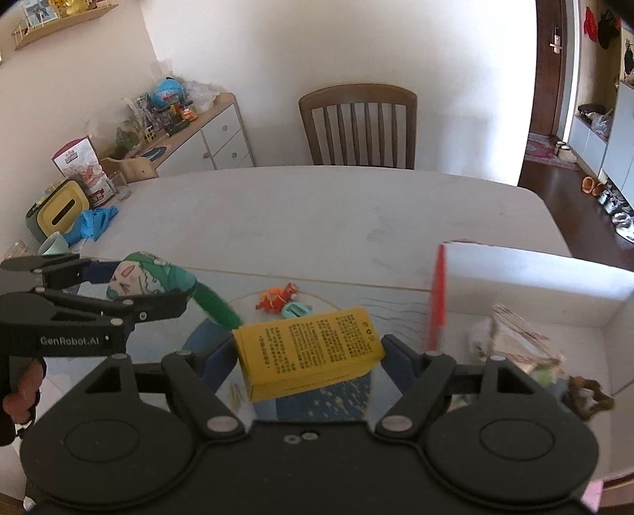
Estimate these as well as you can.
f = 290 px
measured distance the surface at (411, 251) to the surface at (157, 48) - 1439mm
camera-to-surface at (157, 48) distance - 948mm
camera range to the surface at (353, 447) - 51mm
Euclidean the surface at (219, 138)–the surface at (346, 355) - 1179mm
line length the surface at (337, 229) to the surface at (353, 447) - 424mm
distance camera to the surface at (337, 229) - 461mm
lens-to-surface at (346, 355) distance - 124mm
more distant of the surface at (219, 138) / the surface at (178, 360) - The surface at (219, 138)
